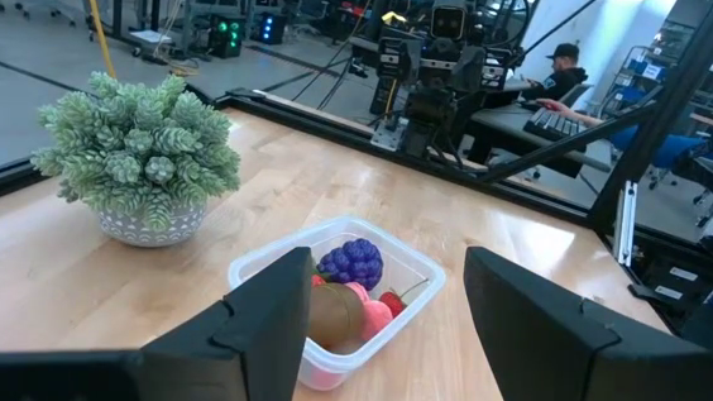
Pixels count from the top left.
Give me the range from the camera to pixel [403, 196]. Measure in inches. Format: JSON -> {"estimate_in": 25.4}
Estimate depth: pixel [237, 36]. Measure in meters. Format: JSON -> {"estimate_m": 4.683}
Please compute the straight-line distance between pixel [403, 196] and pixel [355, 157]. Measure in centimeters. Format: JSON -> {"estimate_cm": 14.3}
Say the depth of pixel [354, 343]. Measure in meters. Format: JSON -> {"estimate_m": 0.332}
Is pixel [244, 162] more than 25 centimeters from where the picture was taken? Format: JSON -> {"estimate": true}
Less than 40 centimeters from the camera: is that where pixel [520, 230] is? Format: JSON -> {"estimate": false}
